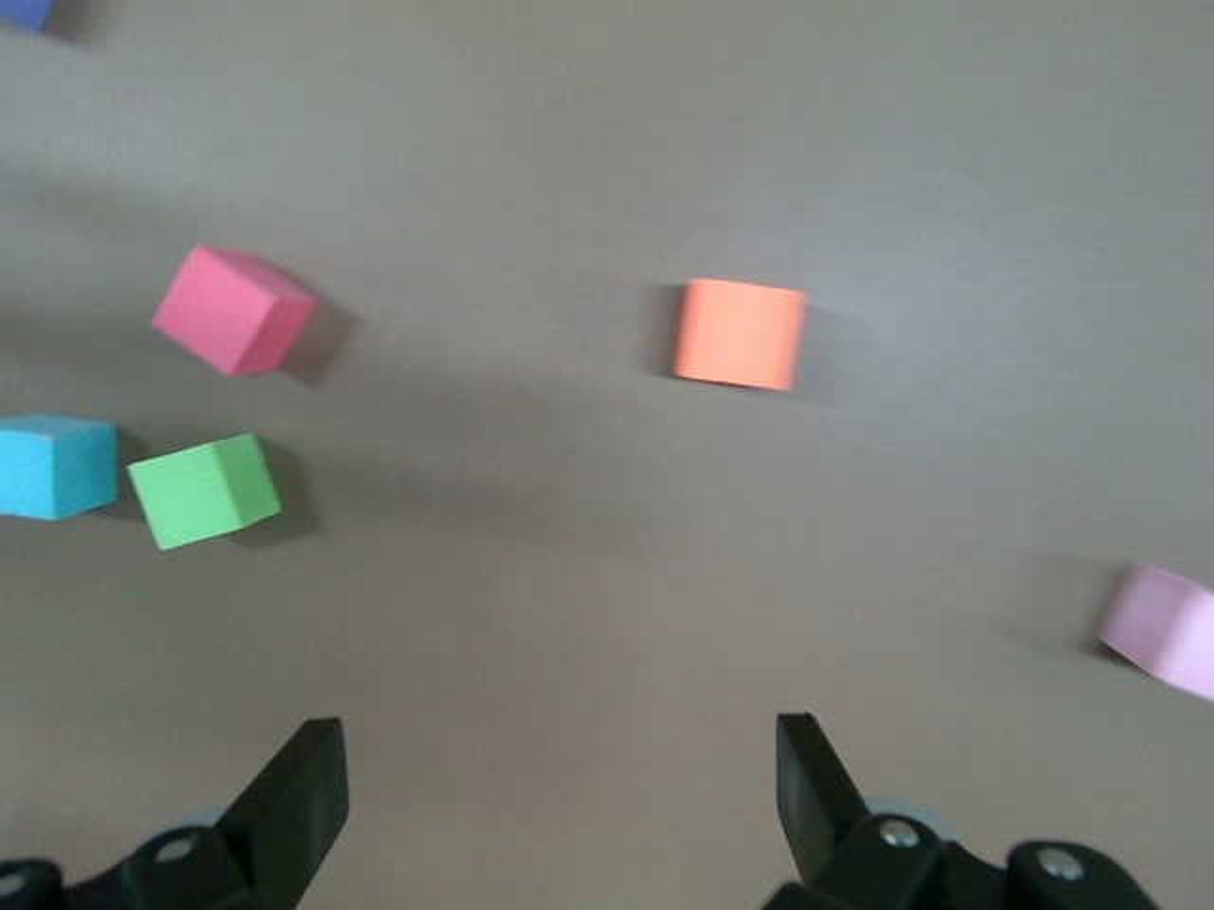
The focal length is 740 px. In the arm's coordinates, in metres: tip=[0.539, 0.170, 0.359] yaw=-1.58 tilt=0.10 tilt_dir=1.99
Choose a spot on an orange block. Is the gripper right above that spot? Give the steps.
Orange block: at (740, 334)
Spot straight below the gripper: (635, 463)
Offset right in the image ~ 0.066 m
Offset up in the image ~ 0.088 m
Image right, in the arm's axes = (cos(yaw), sin(yaw)) = (cos(-1.58), sin(-1.58)) = (-0.009, -1.000)
Image up, in the arm's axes = (-sin(yaw), cos(yaw)) = (1.000, -0.009)
Move = offset right * image right + offset up * image up = 0.066 * (-0.009, -1.000) + 0.088 * (1.000, -0.009) = (0.087, -0.067) m
Goal = tip + move = (0.539, 0.170) + (0.087, -0.067) = (0.626, 0.103) m
Length of the move = sqrt(0.087**2 + (-0.067)**2) = 0.110 m
Lined up (within 0.02 m)? 0.110 >= 0.02, so no
